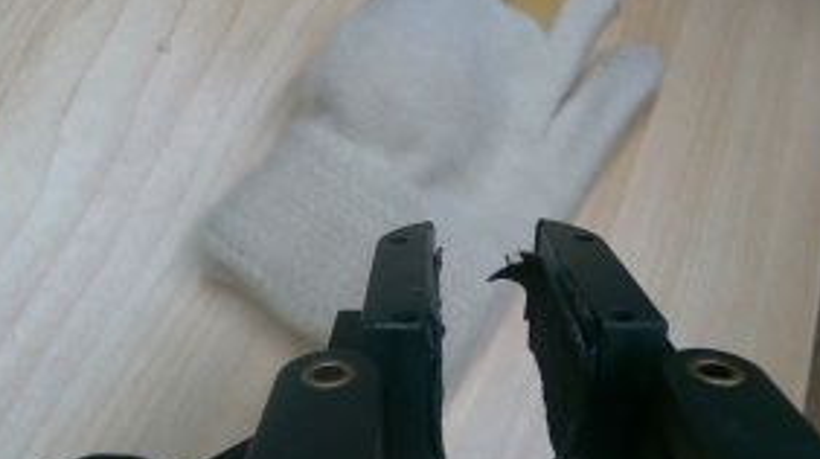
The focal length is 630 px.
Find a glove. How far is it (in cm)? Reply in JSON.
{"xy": [452, 132], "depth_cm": 18.2}
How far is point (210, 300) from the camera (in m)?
0.168
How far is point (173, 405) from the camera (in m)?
0.156
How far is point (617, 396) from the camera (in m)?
0.080
